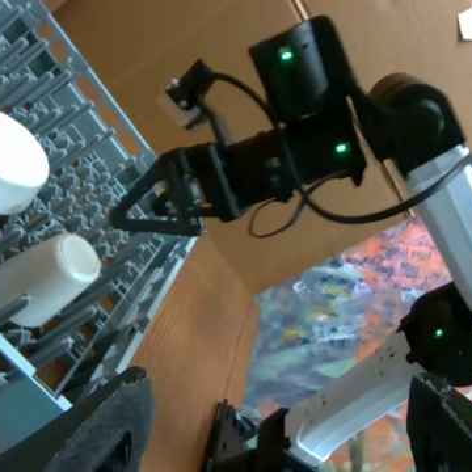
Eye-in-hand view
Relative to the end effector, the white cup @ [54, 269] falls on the left.
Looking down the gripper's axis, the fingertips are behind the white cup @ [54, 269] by 27.7 centimeters.
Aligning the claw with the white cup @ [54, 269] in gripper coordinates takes 21.6 centimeters to the left and 13.3 centimeters down.
